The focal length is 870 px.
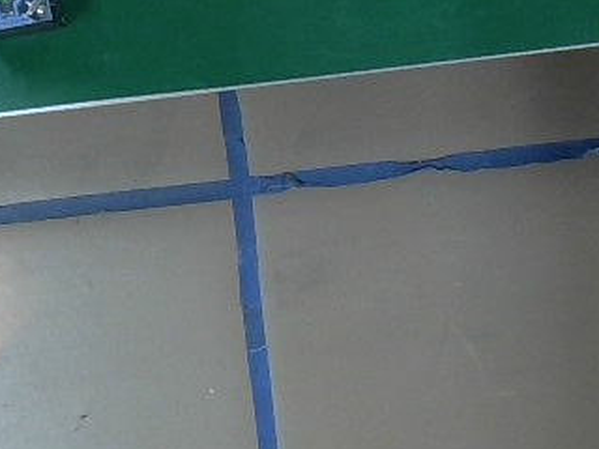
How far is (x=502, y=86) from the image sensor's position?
436 millimetres

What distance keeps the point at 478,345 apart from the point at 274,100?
0.164 meters

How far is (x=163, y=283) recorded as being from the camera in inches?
17.22

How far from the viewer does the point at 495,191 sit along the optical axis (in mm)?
443

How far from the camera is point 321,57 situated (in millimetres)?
353

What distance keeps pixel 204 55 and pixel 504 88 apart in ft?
0.533

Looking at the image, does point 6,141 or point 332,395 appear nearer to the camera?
point 6,141

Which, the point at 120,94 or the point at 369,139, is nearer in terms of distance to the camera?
the point at 120,94

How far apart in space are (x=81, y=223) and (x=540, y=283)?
23.4cm

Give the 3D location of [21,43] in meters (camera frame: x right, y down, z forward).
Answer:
(-0.111, -0.072, 0.347)

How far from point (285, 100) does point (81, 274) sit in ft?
0.440

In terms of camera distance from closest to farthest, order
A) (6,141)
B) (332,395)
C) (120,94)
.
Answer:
(120,94), (6,141), (332,395)

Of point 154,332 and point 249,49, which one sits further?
point 154,332

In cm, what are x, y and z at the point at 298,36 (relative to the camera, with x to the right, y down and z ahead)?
(-0.1, -7.5, 35.2)

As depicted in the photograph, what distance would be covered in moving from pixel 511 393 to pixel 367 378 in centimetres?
7.6

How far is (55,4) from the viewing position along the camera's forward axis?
33.1cm

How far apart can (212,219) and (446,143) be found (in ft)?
0.402

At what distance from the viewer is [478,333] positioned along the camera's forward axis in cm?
45.2

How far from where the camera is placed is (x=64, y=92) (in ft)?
1.146

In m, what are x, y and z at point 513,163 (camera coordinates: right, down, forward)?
(0.107, -0.030, 0.441)

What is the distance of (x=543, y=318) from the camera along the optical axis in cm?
45.3

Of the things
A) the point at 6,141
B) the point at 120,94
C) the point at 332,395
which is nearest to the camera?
the point at 120,94

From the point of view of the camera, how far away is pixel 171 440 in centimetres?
44.8
